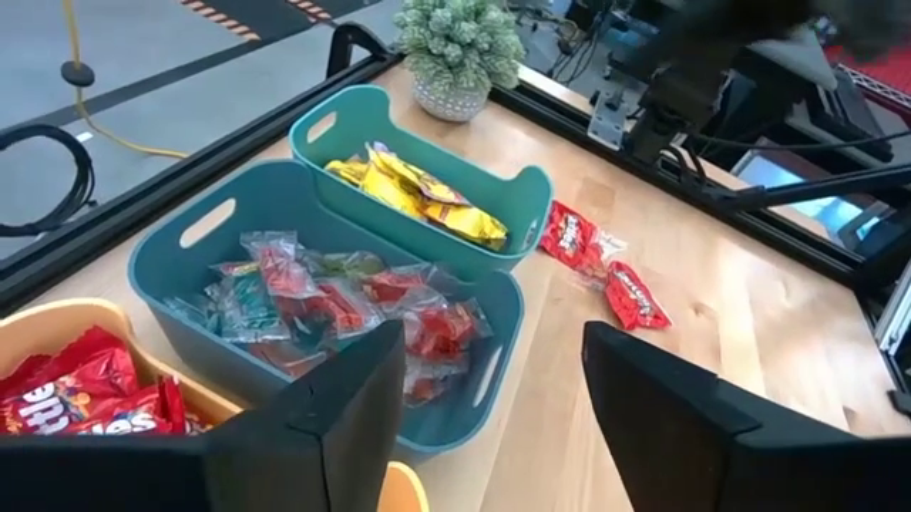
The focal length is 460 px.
Input: How far ahead of the fingertips is the orange bin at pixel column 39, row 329, measured along the gripper's pointing direction? Answer in inches.
Output: 3.2 in
Input: Identify the one nearer the gripper fingertips: the shiny red candy packet at pixel column 636, row 310 or the yellow packet at pixel column 470, row 221.
Output: the yellow packet
Input: Left or right: where is the orange bin relative to the jaws?
Output: left
